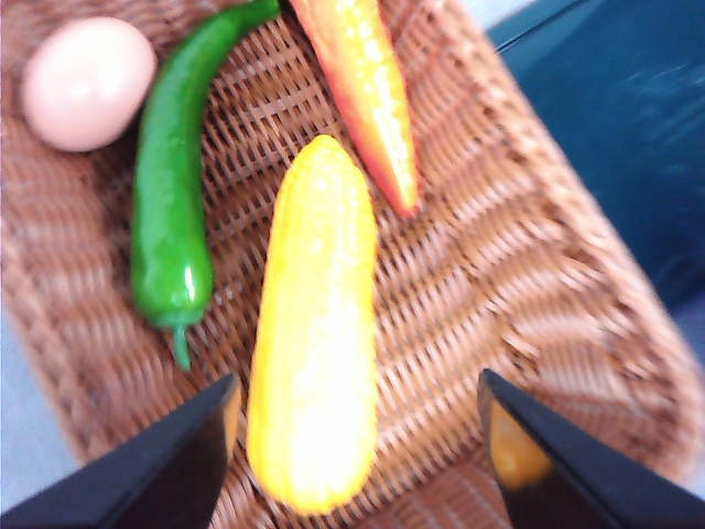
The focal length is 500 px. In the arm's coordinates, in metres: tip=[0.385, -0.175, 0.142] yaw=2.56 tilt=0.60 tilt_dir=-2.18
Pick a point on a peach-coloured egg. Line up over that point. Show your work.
Peach-coloured egg: pixel (87, 83)
Where the gripper would land: (361, 385)
Gap right in the image: about -0.109 m
Gap up in the image: about 0.120 m
Image right, in the arm's axes = (cos(yaw), sin(yaw)) = (cos(2.56), sin(2.56)) = (-0.836, 0.549)
Image up, in the arm's axes = (-sin(yaw), cos(yaw)) = (-0.549, -0.836)
Move = gap right * image right + gap up * image up = -0.109 * (-0.836, 0.549) + 0.120 * (-0.549, -0.836) = (0.025, -0.160) m
Goal = tip + move = (0.385, -0.175) + (0.025, -0.160) = (0.410, -0.335) m
Distance to move = sqrt(0.025^2 + (-0.160)^2) = 0.162 m
Lined up already (within 0.02 m)? 0.162 >= 0.02, so no
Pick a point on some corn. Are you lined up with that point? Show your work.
Corn: pixel (314, 332)
Where the gripper would land: (361, 385)
Gap right in the image: about -0.017 m
Gap up in the image: about 0.019 m
Image right, in the arm's axes = (cos(yaw), sin(yaw)) = (cos(2.56), sin(2.56)) = (-0.836, 0.549)
Image up, in the arm's axes = (-sin(yaw), cos(yaw)) = (-0.549, -0.836)
Move = gap right * image right + gap up * image up = -0.017 * (-0.836, 0.549) + 0.019 * (-0.549, -0.836) = (0.004, -0.025) m
Goal = tip + move = (0.385, -0.175) + (0.004, -0.025) = (0.389, -0.200) m
Distance to move = sqrt(0.004^2 + (-0.025)^2) = 0.025 m
Lined up (within 0.02 m)? 0.025 >= 0.02, so no
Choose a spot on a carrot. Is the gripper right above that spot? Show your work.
Carrot: pixel (364, 89)
Where the gripper would land: (361, 385)
Gap right in the image: about 0.002 m
Gap up in the image: about 0.121 m
Image right, in the arm's axes = (cos(yaw), sin(yaw)) = (cos(2.56), sin(2.56)) = (-0.836, 0.549)
Image up, in the arm's axes = (-sin(yaw), cos(yaw)) = (-0.549, -0.836)
Move = gap right * image right + gap up * image up = 0.002 * (-0.836, 0.549) + 0.121 * (-0.549, -0.836) = (-0.068, -0.100) m
Goal = tip + move = (0.385, -0.175) + (-0.068, -0.100) = (0.317, -0.275) m
Distance to move = sqrt((-0.068)^2 + (-0.100)^2) = 0.121 m
Lined up (within 0.02 m)? 0.121 >= 0.02, so no
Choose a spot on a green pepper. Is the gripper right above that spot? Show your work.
Green pepper: pixel (166, 211)
Where the gripper would land: (361, 385)
Gap right in the image: about -0.077 m
Gap up in the image: about 0.069 m
Image right, in the arm's axes = (cos(yaw), sin(yaw)) = (cos(2.56), sin(2.56)) = (-0.836, 0.549)
Image up, in the arm's axes = (-sin(yaw), cos(yaw)) = (-0.549, -0.836)
Move = gap right * image right + gap up * image up = -0.077 * (-0.836, 0.549) + 0.069 * (-0.549, -0.836) = (0.026, -0.100) m
Goal = tip + move = (0.385, -0.175) + (0.026, -0.100) = (0.411, -0.275) m
Distance to move = sqrt(0.026^2 + (-0.100)^2) = 0.103 m
Lined up (within 0.02 m)? 0.103 >= 0.02, so no
